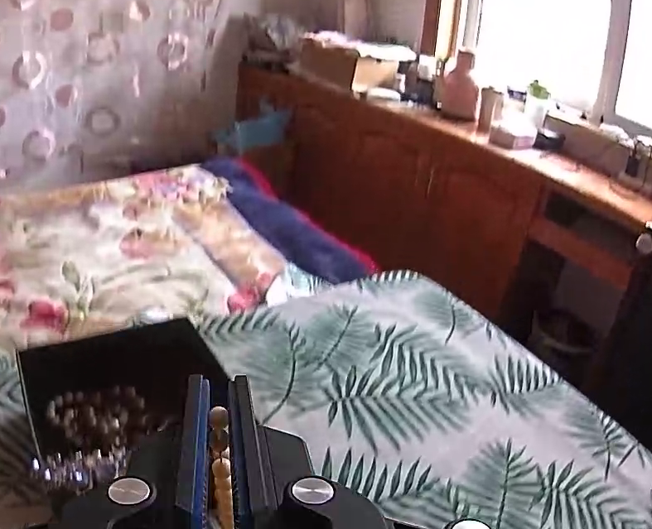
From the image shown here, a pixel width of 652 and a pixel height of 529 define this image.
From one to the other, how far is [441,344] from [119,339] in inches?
11.63

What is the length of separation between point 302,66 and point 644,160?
134.1cm

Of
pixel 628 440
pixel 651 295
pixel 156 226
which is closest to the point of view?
pixel 628 440

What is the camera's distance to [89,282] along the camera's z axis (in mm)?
939

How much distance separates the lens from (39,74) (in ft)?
5.430

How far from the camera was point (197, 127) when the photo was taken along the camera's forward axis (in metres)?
2.198

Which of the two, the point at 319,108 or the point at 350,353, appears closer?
the point at 350,353

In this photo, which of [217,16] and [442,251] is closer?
[442,251]

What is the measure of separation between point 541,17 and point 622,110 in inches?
18.26

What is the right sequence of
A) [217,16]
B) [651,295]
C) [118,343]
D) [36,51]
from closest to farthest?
[118,343] < [651,295] < [36,51] < [217,16]

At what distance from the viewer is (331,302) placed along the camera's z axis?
0.510m

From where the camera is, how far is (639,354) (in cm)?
72.1

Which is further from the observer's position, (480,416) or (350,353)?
(350,353)

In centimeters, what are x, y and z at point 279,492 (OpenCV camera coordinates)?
(-0.7, 3.9, 8.1)

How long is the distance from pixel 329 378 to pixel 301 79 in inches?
68.58

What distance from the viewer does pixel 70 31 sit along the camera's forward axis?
5.412 ft

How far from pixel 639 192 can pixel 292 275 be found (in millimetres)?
1099

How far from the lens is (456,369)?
0.448m

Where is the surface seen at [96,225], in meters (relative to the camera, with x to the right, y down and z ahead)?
(-0.559, -0.097, 1.157)

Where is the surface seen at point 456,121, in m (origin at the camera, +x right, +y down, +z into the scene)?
(0.458, -0.476, 1.648)

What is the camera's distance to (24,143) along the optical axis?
5.714 feet

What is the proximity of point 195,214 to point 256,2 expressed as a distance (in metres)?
1.363

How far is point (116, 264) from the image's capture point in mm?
1021
